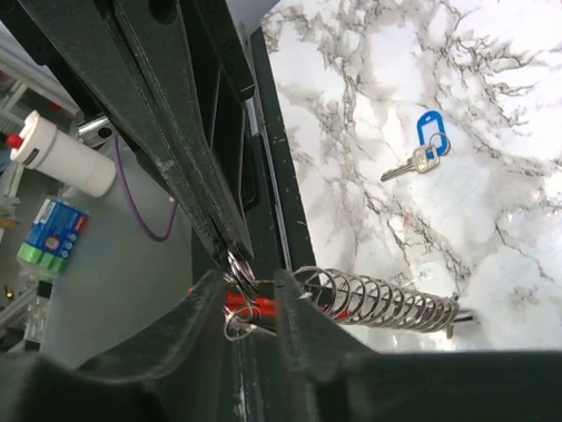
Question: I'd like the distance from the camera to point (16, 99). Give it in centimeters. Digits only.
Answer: 223.9

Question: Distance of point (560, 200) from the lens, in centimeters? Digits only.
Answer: 28.8

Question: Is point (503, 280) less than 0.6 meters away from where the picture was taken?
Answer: Yes

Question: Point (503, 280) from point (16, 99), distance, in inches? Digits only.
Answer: 100.8

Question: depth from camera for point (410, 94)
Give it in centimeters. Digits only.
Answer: 41.6

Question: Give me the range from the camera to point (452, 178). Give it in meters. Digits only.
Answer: 0.347

